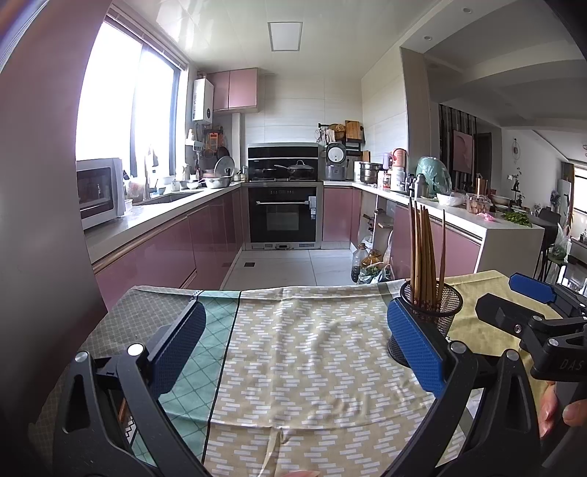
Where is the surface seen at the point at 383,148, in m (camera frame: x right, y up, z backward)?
(0.947, 0.963, -2.196)

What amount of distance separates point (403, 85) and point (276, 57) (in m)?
1.454

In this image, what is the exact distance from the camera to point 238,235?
7.696 feet

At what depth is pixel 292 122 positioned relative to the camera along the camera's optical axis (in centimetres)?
271.3

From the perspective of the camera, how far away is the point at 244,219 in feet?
8.245

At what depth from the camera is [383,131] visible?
7.051 ft

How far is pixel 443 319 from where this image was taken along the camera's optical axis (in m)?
0.209

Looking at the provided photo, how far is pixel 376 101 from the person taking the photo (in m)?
2.173

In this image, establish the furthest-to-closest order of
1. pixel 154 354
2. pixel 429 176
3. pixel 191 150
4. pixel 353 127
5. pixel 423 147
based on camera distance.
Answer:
pixel 353 127
pixel 191 150
pixel 423 147
pixel 429 176
pixel 154 354

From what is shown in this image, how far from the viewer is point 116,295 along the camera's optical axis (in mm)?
490

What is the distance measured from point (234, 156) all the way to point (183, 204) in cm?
196.6

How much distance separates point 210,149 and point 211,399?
2.834 m

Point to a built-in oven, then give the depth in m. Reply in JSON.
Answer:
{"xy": [283, 215], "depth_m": 2.526}

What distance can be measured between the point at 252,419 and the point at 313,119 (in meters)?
3.094

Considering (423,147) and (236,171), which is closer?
(423,147)

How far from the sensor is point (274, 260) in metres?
2.369

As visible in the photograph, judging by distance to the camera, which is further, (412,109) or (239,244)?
(239,244)

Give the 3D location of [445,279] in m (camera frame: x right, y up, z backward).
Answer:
(0.363, -0.102, -0.455)
